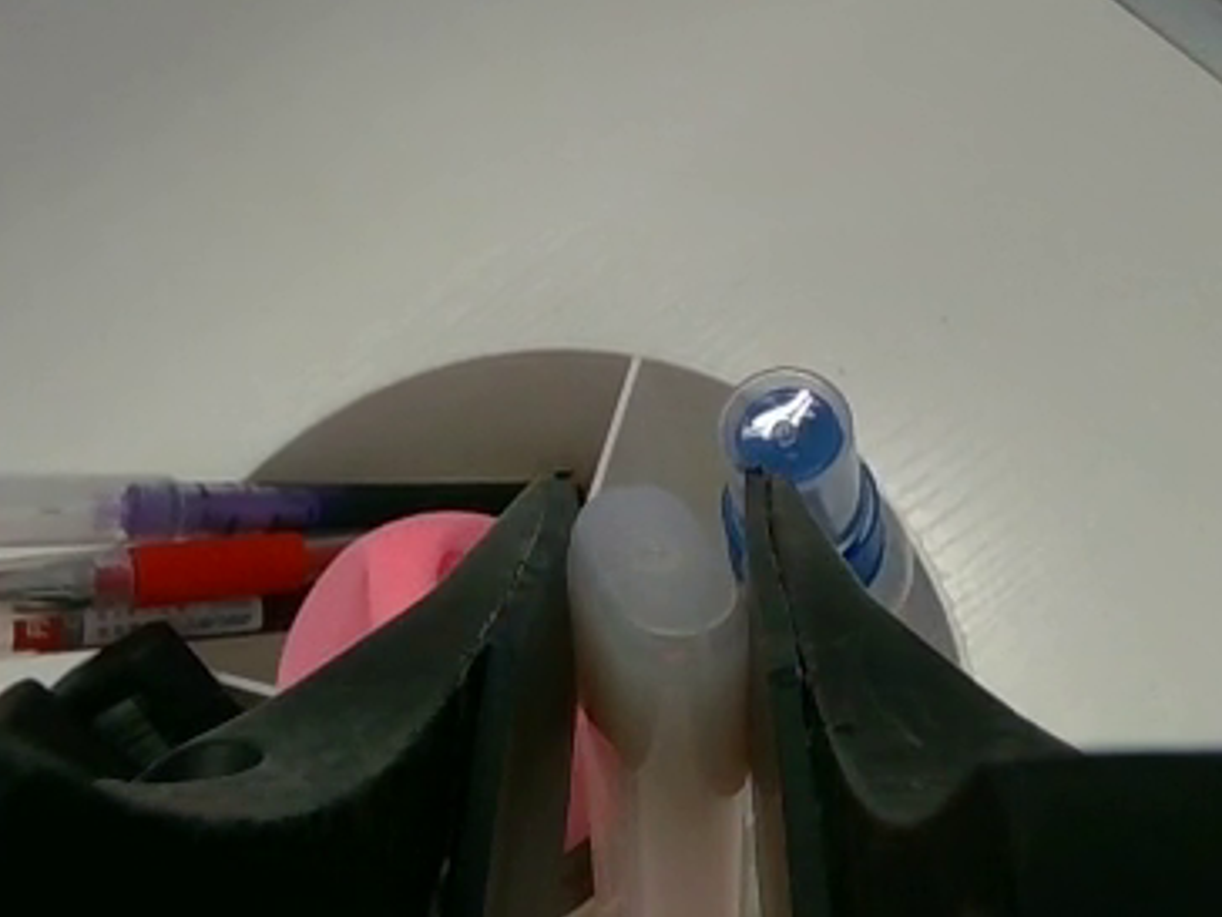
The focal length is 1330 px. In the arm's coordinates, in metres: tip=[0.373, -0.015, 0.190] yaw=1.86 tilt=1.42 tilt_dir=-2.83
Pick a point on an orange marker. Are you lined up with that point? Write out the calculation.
Orange marker: at (659, 686)
Going straight down, the gripper lands at: (665, 514)
Gap right in the image ≈ 0.002 m
Gap up in the image ≈ -0.022 m
Image right, in the arm's axes = (cos(yaw), sin(yaw)) = (cos(1.86), sin(1.86)) = (-0.285, 0.958)
Image up, in the arm's axes = (-sin(yaw), cos(yaw)) = (-0.958, -0.285)
Move = gap right * image right + gap up * image up = 0.002 * (-0.285, 0.958) + (-0.022) * (-0.958, -0.285) = (0.021, 0.008) m
New position = tip + move = (0.373, -0.015) + (0.021, 0.008) = (0.394, -0.007) m
Distance to move = sqrt(0.021^2 + 0.008^2) = 0.022 m
Lined up (within 0.02 m)? 0.022 >= 0.02, so no
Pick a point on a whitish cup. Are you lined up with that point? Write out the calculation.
Whitish cup: at (471, 408)
Going straight down, the gripper lands at: (665, 514)
Gap right in the image ≈ -0.051 m
Gap up in the image ≈ 0.056 m
Image right, in the arm's axes = (cos(yaw), sin(yaw)) = (cos(1.86), sin(1.86)) = (-0.285, 0.958)
Image up, in the arm's axes = (-sin(yaw), cos(yaw)) = (-0.958, -0.285)
Move = gap right * image right + gap up * image up = -0.051 * (-0.285, 0.958) + 0.056 * (-0.958, -0.285) = (-0.039, -0.065) m
New position = tip + move = (0.373, -0.015) + (-0.039, -0.065) = (0.334, -0.080) m
Distance to move = sqrt((-0.039)^2 + (-0.065)^2) = 0.076 m
Lined up (within 0.02 m)? 0.076 >= 0.02, so no
